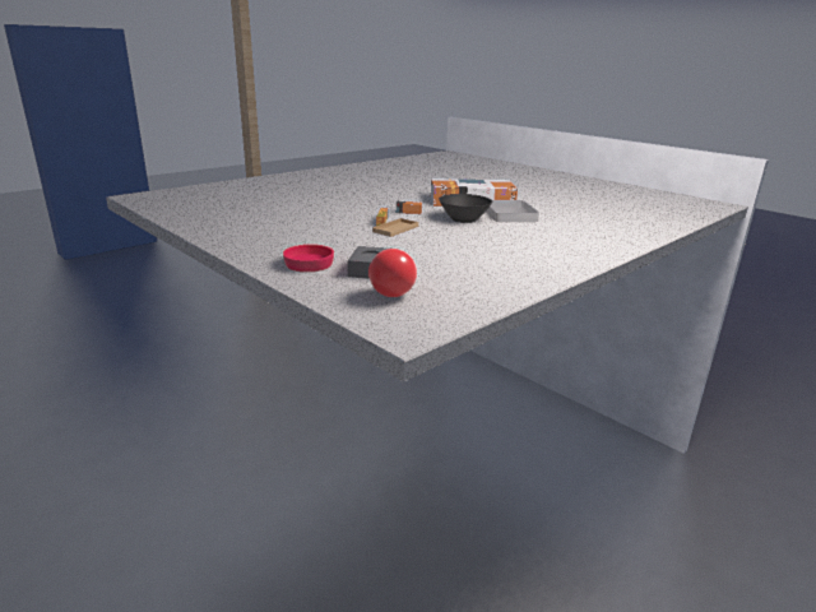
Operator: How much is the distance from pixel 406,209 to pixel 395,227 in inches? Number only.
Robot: 5
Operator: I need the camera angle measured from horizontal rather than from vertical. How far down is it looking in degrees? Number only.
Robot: 24
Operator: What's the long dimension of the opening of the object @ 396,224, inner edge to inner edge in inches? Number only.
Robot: 3
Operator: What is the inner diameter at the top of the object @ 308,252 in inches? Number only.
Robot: 3
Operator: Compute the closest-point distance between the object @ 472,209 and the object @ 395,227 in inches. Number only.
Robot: 3
